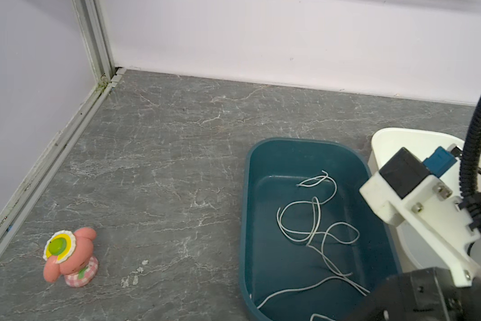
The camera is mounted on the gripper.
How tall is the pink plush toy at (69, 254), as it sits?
approx. 5.8 centimetres
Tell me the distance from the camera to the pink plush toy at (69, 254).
approx. 30.3 centimetres
